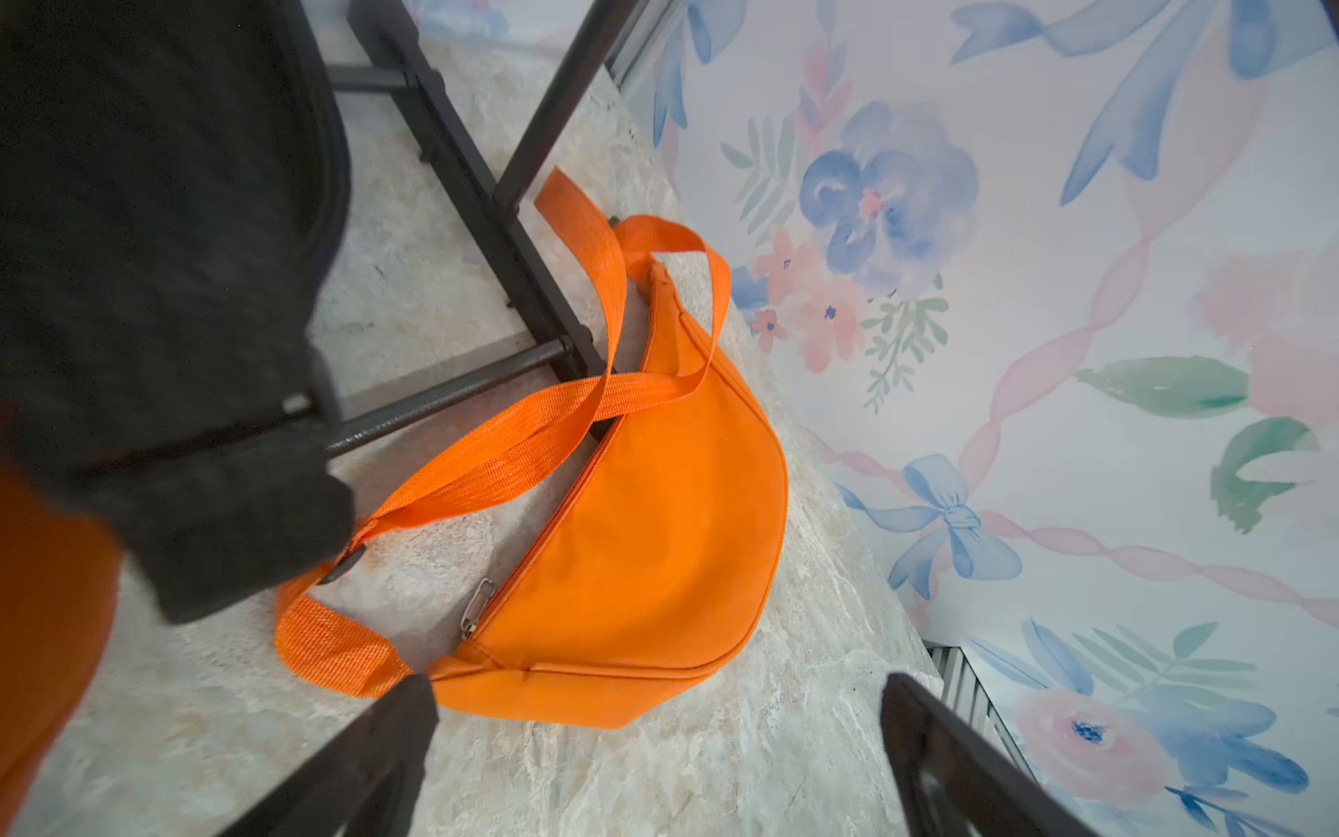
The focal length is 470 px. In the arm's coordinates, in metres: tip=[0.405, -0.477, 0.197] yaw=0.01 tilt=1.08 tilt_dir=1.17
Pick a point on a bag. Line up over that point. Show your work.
Bag: at (636, 521)
Where the gripper would land: (455, 687)
Offset right in the picture ≈ 0.092 m
Offset up in the picture ≈ 0.083 m
Picture right, in the arm's axes = (cos(yaw), sin(yaw)) = (cos(0.01), sin(0.01)) = (1.000, 0.010)
Picture up, in the arm's axes = (-sin(yaw), cos(yaw)) = (-0.010, 1.000)
Move = offset right · picture right + offset up · picture up = 0.092 · (1.000, 0.010) + 0.083 · (-0.010, 1.000) = (0.091, 0.084) m
Target = tip + move = (0.405, -0.477) + (0.091, 0.084) = (0.496, -0.393) m
Length of the move = √(0.091² + 0.084²) = 0.124 m
Already lined up (within 0.02 m)? 0.124 ≥ 0.02, so no
